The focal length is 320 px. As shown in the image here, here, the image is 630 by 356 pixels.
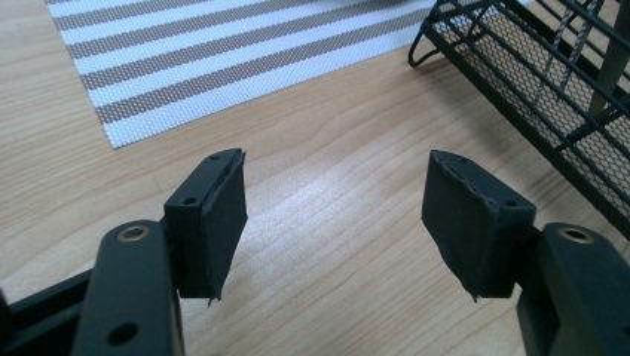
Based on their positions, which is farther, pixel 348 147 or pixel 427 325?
pixel 348 147

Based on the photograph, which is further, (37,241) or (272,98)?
(272,98)

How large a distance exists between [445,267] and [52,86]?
0.670 feet

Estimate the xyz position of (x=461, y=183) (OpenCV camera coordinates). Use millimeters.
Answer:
(39, 2, 84)

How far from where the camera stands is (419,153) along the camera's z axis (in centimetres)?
17.4

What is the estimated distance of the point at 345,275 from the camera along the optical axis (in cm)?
13.6

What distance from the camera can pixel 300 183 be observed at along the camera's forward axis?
0.502 feet

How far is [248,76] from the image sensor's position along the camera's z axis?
17.8 centimetres

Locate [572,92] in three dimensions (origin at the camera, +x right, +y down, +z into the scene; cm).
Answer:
(18.2, -6.0, 22.4)

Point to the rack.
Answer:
(535, 82)

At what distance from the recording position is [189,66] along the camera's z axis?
0.571 feet

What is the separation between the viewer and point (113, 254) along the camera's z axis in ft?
0.210

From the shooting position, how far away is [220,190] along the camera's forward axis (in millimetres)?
82

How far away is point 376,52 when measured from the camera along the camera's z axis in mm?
207

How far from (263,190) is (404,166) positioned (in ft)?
0.244

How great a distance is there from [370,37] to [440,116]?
0.071m

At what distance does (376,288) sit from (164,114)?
0.128 m

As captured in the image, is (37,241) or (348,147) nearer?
(37,241)
